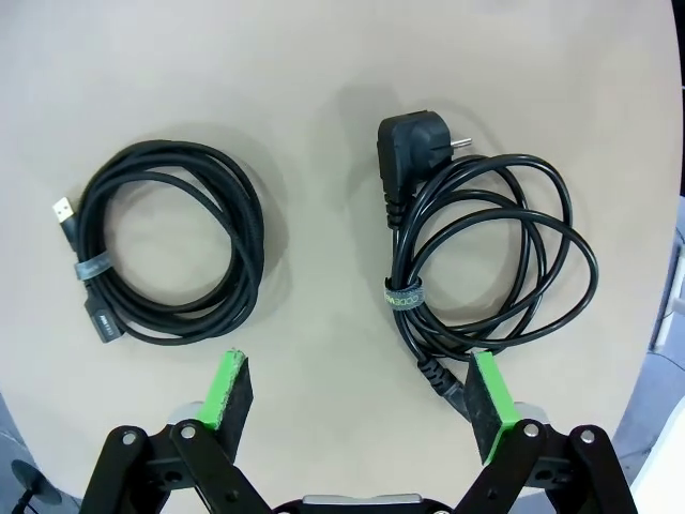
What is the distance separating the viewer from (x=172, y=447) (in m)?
0.09

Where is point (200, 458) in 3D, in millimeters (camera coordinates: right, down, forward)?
(-35, 46, 81)

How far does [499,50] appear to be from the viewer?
0.20 meters

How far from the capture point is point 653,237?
238 mm

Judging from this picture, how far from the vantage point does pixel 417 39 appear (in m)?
0.19

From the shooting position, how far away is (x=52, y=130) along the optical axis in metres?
0.19

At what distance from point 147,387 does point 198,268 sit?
0.343ft

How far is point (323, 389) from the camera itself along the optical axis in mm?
254

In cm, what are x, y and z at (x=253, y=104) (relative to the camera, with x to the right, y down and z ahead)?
(-5.1, -8.9, 19.8)

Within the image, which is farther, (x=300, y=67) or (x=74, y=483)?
(x=74, y=483)

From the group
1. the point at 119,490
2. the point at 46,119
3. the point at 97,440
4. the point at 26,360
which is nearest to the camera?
the point at 119,490

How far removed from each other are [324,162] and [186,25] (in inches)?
4.64

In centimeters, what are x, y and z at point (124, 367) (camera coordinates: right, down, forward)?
(-15.8, 7.3, 24.1)

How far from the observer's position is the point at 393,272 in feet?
0.69

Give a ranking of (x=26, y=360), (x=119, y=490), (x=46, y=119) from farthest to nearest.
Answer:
1. (x=26, y=360)
2. (x=46, y=119)
3. (x=119, y=490)

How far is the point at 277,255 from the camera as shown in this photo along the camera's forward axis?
0.736ft

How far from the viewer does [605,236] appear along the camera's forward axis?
0.770 ft

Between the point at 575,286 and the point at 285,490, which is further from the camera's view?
the point at 285,490

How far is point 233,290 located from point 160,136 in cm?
10.0

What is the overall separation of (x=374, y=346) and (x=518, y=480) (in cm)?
17.5

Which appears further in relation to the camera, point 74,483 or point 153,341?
point 74,483

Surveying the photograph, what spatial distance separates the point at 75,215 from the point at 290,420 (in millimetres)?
201

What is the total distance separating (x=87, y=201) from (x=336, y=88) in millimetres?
157
